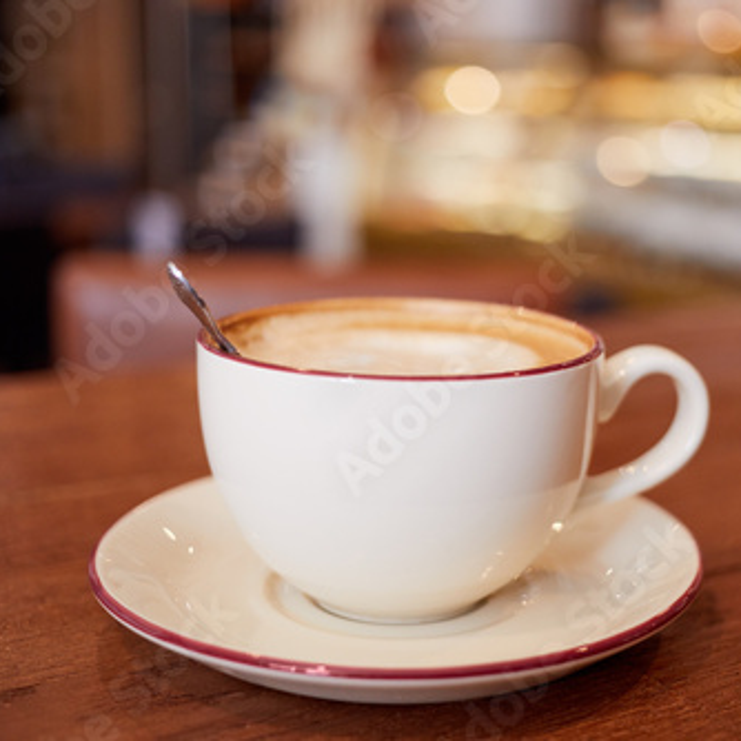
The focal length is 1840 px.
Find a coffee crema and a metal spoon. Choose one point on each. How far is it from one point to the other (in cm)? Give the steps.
Coffee crema: pixel (404, 336), depth ≈ 50.5 cm
Metal spoon: pixel (198, 307), depth ≈ 46.0 cm
Offset in the image plane ≈ 5.0 cm
Depth offset = 50.5 - 46.0 = 4.5 cm
Total distance = √(offset in the image plane² + depth offset²) = √(5.0² + 4.5²) = 6.7 cm
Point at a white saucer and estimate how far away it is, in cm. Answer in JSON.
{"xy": [371, 662], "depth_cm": 42.4}
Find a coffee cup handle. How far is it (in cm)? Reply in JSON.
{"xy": [668, 442], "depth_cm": 48.9}
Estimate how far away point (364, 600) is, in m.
0.449
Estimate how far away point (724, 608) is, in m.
0.488
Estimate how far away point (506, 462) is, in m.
0.443
